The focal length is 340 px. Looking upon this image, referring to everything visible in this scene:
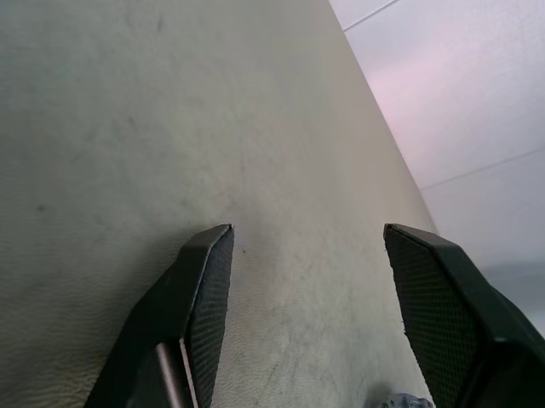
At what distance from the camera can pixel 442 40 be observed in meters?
0.598

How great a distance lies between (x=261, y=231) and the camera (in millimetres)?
135

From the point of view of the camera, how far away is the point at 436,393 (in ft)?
0.235

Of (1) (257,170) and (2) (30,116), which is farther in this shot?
(1) (257,170)

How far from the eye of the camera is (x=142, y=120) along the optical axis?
0.325ft

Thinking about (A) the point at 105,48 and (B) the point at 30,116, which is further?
(A) the point at 105,48

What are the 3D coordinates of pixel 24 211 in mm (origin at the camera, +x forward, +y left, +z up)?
(66, 50, -1)

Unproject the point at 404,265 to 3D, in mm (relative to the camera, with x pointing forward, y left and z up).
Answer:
(89, -35, -16)

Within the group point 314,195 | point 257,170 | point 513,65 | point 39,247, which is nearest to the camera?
point 39,247

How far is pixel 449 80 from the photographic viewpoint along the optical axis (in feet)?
2.076

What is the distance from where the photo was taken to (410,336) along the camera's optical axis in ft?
0.280

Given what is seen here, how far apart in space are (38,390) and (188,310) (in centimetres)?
3.0

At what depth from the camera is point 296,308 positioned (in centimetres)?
14.2

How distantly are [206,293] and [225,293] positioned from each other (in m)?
0.024

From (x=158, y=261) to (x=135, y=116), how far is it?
43 mm

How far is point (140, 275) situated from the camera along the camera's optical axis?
81mm

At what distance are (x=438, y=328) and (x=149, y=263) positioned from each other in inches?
2.68

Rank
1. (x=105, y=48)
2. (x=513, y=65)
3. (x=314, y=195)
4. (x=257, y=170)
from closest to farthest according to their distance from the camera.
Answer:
(x=105, y=48) < (x=257, y=170) < (x=314, y=195) < (x=513, y=65)

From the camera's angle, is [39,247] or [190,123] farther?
[190,123]

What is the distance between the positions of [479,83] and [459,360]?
0.716 meters

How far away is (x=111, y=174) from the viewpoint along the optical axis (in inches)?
3.33

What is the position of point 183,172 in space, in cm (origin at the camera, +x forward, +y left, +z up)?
(10.7, 2.8, 1.1)

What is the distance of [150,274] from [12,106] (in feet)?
0.155
